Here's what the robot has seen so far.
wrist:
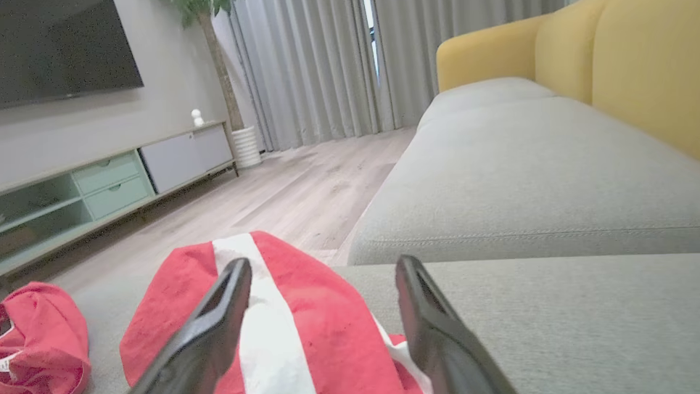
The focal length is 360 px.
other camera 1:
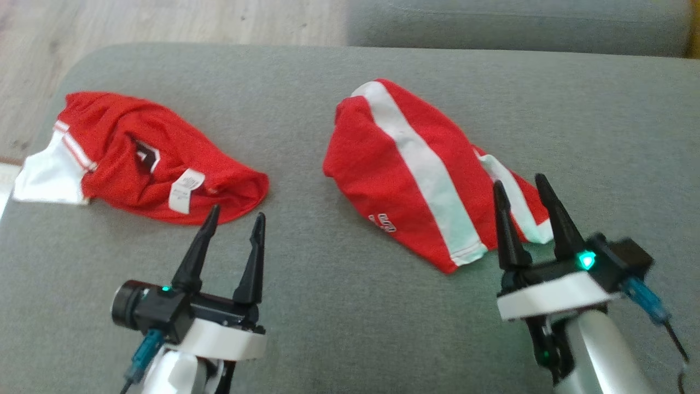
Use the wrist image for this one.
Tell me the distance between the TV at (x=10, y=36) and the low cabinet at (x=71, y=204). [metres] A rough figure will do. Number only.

0.9

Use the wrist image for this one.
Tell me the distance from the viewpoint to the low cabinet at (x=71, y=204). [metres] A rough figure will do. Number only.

1.8

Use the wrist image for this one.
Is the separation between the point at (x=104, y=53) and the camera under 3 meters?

yes

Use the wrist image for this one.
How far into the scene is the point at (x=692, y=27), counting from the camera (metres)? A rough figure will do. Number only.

0.7

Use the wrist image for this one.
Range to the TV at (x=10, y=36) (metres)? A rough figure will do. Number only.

1.8

